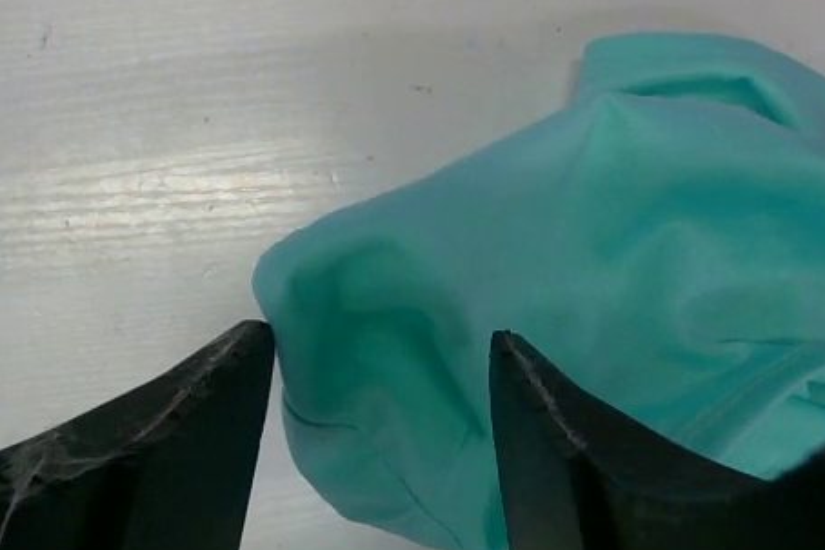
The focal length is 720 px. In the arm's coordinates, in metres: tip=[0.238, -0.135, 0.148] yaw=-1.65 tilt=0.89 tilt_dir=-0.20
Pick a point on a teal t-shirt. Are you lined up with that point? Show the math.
Teal t-shirt: at (725, 255)
Where the gripper would land if lowered vertically: (365, 331)
Error right in the image: about 0.104 m
Error up in the image: about 0.019 m
Image right, in the arm's axes = (cos(yaw), sin(yaw)) = (cos(-1.65), sin(-1.65)) = (-0.079, -0.997)
Image up, in the arm's axes = (-sin(yaw), cos(yaw)) = (0.997, -0.079)
Move = error right * image right + error up * image up = 0.104 * (-0.079, -0.997) + 0.019 * (0.997, -0.079) = (0.011, -0.105) m
New position = tip + move = (0.238, -0.135) + (0.011, -0.105) = (0.249, -0.240) m
Distance to move = sqrt(0.011^2 + (-0.105)^2) = 0.106 m
Lined up (within 0.02 m)? 0.106 >= 0.02, so no
